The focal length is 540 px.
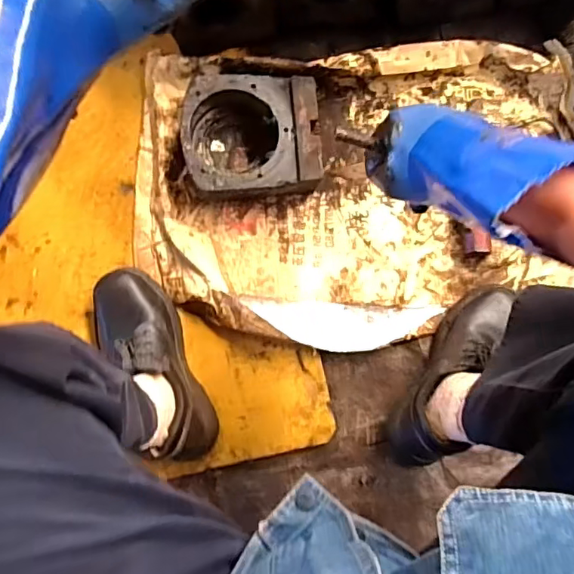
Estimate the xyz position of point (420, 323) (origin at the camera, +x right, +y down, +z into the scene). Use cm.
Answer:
(18.8, 5.0, 75.7)

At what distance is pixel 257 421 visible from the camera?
0.757m

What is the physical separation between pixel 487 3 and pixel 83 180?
2.126ft

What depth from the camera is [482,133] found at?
340mm

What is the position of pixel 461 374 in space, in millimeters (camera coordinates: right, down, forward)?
(209, 104, 644)

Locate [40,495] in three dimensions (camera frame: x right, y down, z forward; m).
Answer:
(-0.148, 0.124, 0.343)

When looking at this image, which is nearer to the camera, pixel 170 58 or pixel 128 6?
pixel 128 6

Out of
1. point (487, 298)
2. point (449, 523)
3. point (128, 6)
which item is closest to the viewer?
point (128, 6)

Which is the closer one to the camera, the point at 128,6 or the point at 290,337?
the point at 128,6

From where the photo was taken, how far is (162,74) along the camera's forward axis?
0.750 meters

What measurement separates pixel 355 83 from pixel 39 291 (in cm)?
55.2

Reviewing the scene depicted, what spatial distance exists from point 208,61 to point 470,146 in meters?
0.505

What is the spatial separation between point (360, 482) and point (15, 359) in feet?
1.762

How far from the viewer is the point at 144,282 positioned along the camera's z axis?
2.458 feet

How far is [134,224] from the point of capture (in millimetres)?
785

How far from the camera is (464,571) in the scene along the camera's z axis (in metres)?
0.237

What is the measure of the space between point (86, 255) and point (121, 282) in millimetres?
96

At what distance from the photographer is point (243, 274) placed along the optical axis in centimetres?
75.3

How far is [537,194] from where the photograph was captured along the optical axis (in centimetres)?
31.8

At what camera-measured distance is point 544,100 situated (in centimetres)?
75.5

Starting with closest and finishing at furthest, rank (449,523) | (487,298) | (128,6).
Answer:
(128,6) → (449,523) → (487,298)

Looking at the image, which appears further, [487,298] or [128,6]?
[487,298]

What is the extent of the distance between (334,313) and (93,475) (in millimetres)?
438
